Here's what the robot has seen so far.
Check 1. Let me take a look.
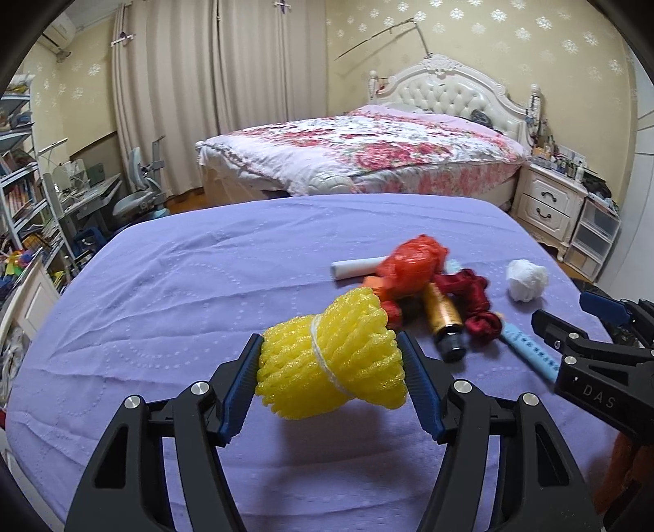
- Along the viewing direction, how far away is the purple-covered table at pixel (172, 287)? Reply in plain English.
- About 24.6 cm from the camera.
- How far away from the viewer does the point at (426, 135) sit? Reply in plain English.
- 105.9 cm or so.
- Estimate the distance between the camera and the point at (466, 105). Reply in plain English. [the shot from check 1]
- Roughly 159.6 cm from the viewpoint.
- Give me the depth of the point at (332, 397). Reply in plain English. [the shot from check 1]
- I'd say 9.2 cm.
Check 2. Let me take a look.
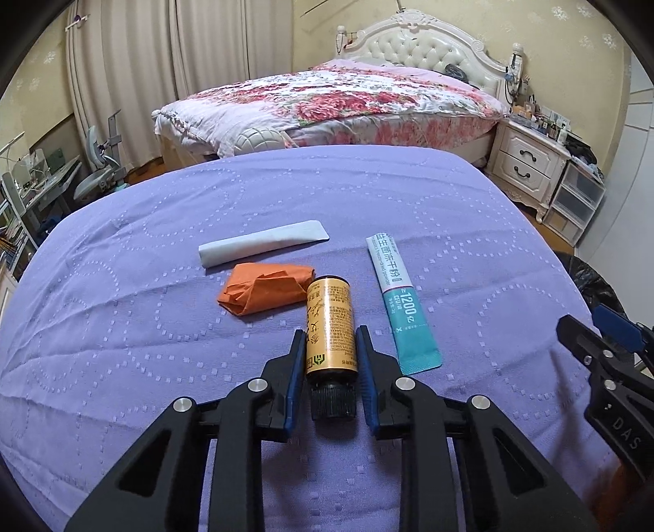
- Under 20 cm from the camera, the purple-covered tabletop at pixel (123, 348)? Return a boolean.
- True
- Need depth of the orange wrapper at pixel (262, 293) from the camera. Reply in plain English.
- It's about 14.0 cm away.
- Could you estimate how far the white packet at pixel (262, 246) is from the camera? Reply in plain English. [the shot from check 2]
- The camera is 17.4 cm from the white packet at pixel (262, 246).
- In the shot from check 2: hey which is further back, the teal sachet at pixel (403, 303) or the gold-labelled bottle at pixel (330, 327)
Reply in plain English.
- The farther one is the teal sachet.
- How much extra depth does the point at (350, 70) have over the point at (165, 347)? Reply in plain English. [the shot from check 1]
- Roughly 228.9 cm.
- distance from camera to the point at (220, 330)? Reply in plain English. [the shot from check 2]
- Somewhere near 13.7 cm.
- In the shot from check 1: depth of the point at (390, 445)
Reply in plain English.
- I'd estimate 12.3 cm.
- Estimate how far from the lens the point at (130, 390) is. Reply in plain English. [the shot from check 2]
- I'd estimate 10.5 cm.
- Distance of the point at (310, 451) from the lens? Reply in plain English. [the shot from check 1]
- The camera is 12.4 cm from the point at (310, 451).
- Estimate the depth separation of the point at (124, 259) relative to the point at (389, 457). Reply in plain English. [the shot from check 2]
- I'd say 8.9 cm.
